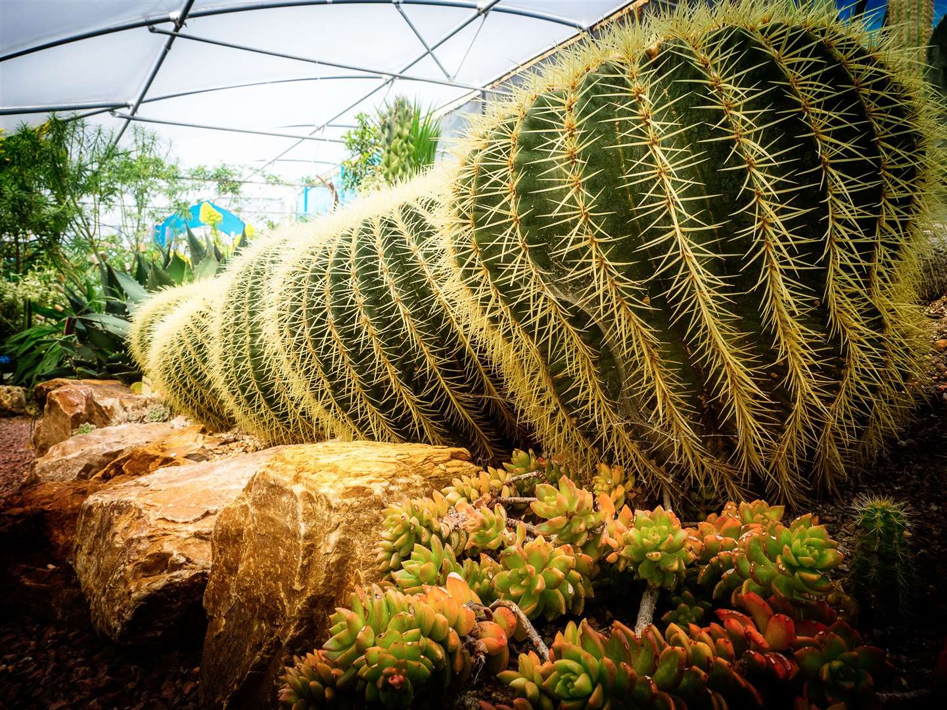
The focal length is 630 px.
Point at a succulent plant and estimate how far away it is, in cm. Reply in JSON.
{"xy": [396, 648], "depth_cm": 42.7}
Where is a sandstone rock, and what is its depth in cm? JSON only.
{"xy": [301, 553], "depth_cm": 62.8}
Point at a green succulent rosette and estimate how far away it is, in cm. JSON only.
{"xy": [783, 561], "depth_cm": 46.1}
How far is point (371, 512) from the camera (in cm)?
64.7
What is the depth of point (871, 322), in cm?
59.9
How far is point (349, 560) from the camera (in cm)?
61.9
